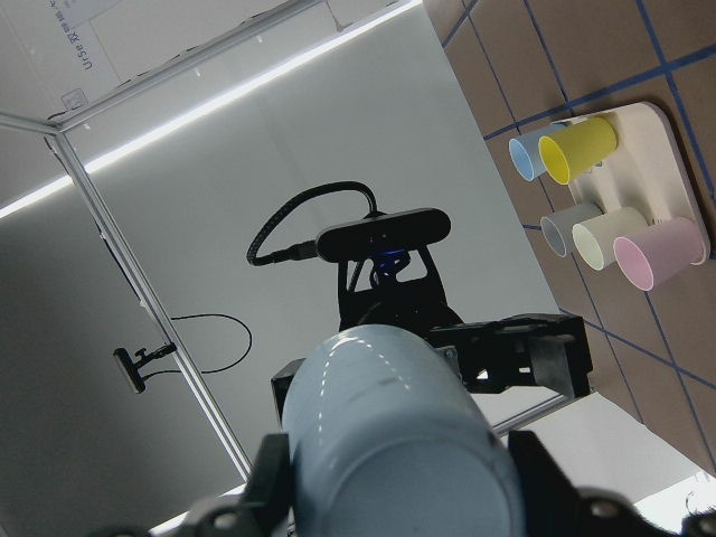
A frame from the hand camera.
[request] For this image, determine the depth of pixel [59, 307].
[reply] 2.211 m
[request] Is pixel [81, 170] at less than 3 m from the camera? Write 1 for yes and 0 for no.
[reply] 1
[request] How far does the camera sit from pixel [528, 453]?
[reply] 0.136 m
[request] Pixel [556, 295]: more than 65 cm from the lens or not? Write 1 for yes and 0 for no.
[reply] 1
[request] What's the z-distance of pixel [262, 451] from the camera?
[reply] 0.141 m
